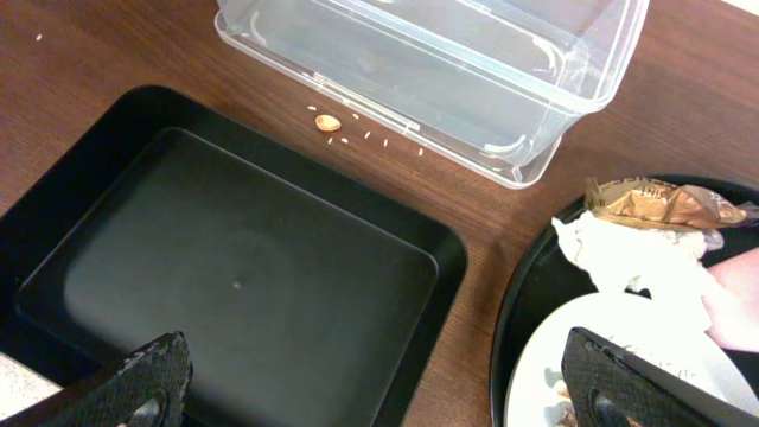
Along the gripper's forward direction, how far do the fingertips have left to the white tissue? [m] 0.161 meters or so.
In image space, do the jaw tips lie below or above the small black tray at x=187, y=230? In the picture, the jaw tips are below the small black tray at x=187, y=230.
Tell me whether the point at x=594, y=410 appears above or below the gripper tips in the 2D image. The point at x=594, y=410 appears below the gripper tips in the 2D image.
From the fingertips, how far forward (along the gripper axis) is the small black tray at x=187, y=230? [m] About 0.176 meters along the axis.
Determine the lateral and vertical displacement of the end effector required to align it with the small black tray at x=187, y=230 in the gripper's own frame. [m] Go 0.141 meters to the left and 0.062 meters down.
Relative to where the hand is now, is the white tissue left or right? Right, no doubt.
